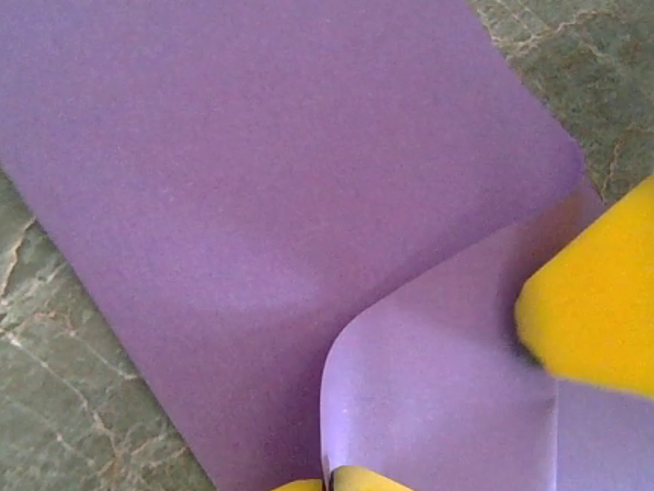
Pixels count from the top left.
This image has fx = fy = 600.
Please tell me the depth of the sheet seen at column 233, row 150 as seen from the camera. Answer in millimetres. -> 105mm
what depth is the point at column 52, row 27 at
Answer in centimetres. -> 10.2cm
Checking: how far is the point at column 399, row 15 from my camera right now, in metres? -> 0.123m
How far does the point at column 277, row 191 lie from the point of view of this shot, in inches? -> 4.2in
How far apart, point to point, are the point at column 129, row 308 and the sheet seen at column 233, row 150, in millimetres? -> 33mm
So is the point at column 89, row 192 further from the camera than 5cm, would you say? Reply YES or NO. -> YES
